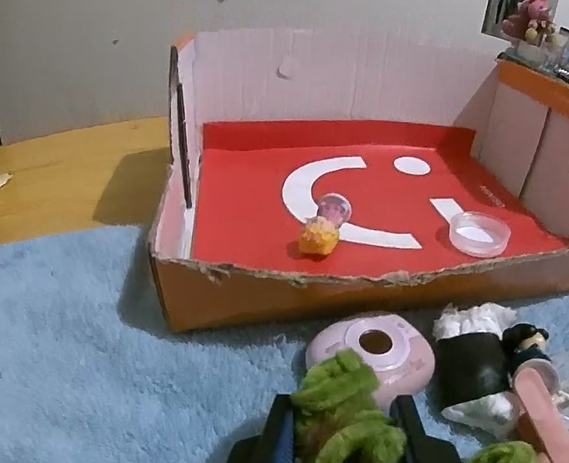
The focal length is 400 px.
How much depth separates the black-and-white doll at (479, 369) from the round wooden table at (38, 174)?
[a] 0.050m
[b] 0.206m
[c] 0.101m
b
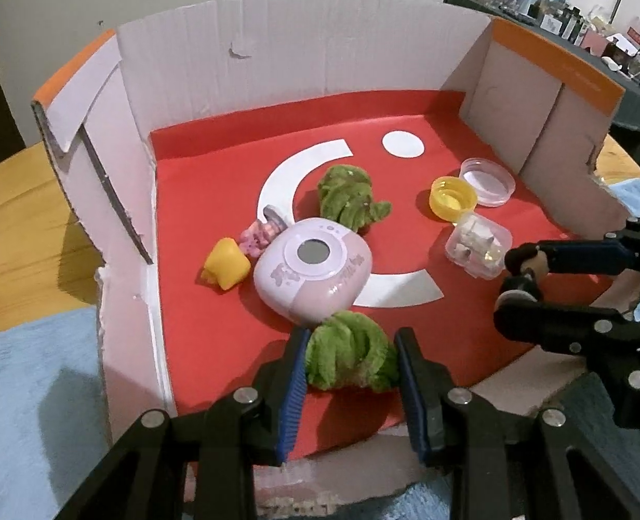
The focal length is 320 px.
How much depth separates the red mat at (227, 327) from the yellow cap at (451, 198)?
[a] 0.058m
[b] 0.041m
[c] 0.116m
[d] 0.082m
b
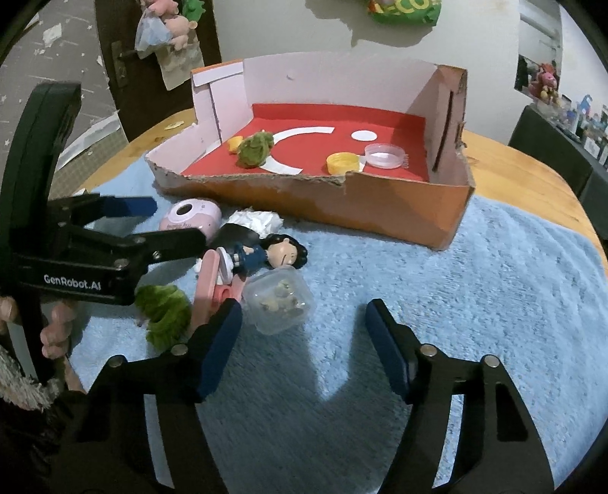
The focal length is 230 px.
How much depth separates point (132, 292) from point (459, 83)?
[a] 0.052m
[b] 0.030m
b
